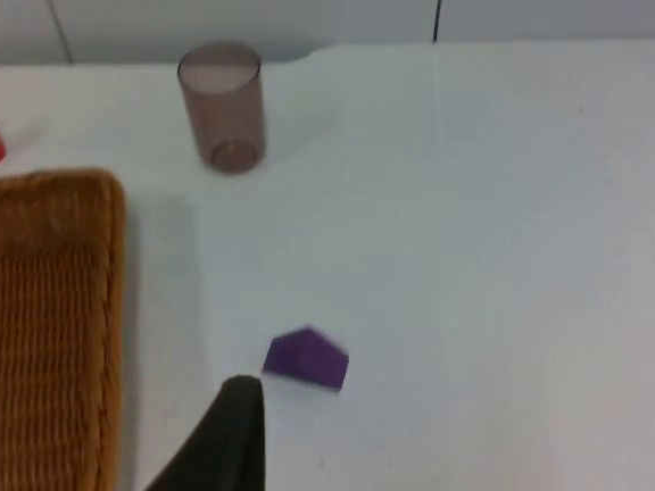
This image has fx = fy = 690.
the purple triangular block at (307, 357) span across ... 3.9 centimeters
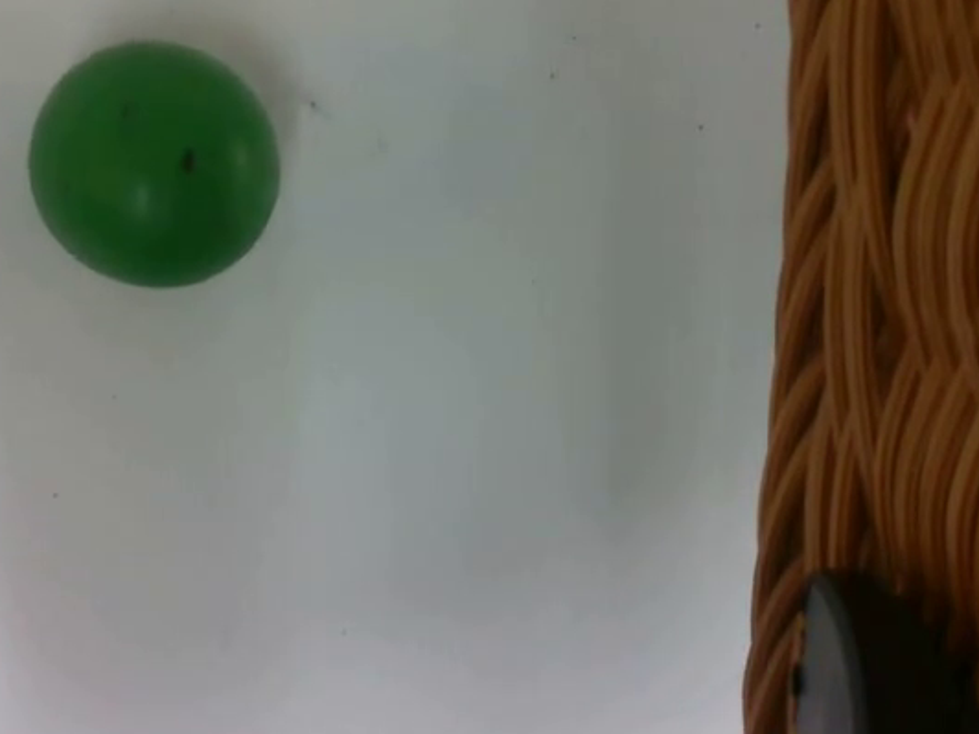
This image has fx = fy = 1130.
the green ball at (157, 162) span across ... 4.3 centimeters
